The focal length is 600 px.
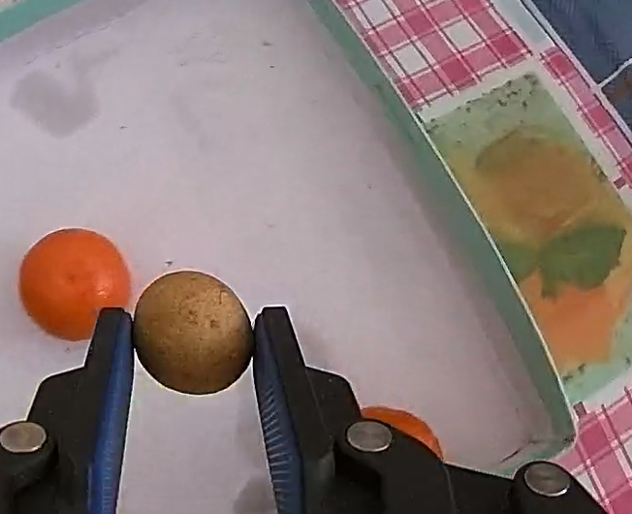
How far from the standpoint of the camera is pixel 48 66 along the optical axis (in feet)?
0.757

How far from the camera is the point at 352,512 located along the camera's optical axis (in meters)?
0.077

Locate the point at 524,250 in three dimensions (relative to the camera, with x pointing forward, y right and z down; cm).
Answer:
(20.2, 7.4, 0.0)

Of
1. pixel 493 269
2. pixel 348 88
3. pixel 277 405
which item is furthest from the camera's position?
pixel 348 88

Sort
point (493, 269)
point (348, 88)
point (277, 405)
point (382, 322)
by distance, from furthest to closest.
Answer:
point (348, 88)
point (382, 322)
point (493, 269)
point (277, 405)

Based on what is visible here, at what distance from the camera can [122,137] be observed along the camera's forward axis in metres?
0.218

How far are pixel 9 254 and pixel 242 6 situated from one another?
14.0 cm

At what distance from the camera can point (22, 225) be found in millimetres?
209

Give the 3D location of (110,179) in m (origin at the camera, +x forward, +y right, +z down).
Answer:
(0.213, -0.077, -0.028)

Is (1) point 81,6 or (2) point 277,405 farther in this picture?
(1) point 81,6

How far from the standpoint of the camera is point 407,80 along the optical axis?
225 mm

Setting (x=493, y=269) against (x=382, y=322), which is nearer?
(x=493, y=269)

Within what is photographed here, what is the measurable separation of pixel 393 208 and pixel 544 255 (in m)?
0.058

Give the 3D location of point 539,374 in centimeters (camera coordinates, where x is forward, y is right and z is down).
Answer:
(16.7, 6.7, 3.6)

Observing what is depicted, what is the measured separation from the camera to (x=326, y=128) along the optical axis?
0.702ft

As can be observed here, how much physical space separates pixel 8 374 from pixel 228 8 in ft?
0.565

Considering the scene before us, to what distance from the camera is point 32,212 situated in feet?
0.690

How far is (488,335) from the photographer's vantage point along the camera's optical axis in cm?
18.8

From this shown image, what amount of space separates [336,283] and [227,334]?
8.4cm

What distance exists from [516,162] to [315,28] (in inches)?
3.65

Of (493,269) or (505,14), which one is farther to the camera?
(505,14)

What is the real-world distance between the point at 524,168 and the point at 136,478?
0.569ft

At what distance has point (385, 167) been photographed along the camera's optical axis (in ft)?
0.684
